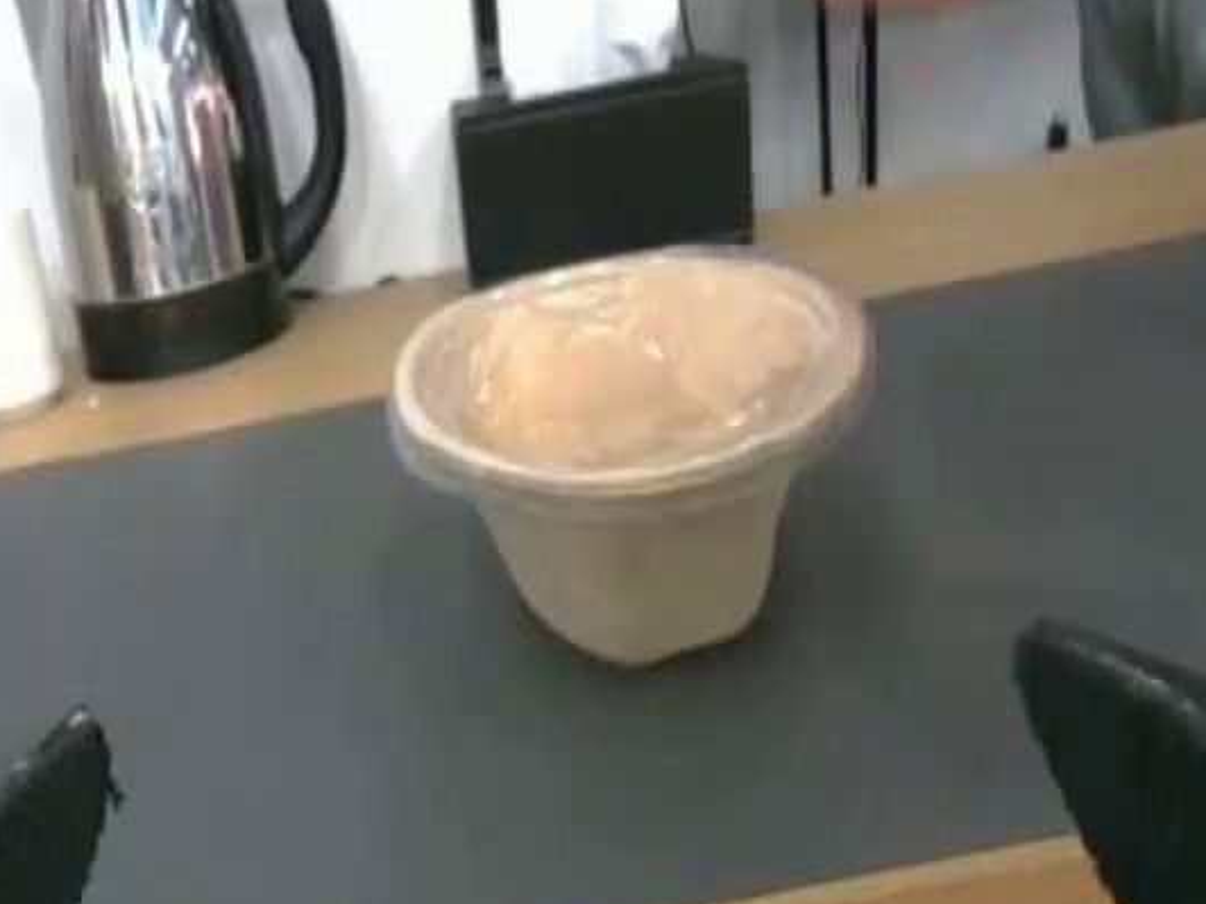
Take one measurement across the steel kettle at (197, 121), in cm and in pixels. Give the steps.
Physical size ≈ 19.5 cm
Edges: (47, 139), (342, 105)
Size in pixels = √((342 − 47)² + (139 − 105)²) = 297 px
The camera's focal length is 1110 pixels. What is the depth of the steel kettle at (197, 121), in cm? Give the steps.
Depth = focal length × physical size / size in pixels = 1110 × 19.5 / 297 = 72.9 cm
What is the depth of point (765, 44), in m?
2.73
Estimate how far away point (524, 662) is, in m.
0.34
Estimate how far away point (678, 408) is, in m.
0.41
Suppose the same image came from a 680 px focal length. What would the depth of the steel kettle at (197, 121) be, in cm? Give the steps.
Depth = focal length × physical size / size in pixels = 680 × 19.5 / 297 = 44.6 cm
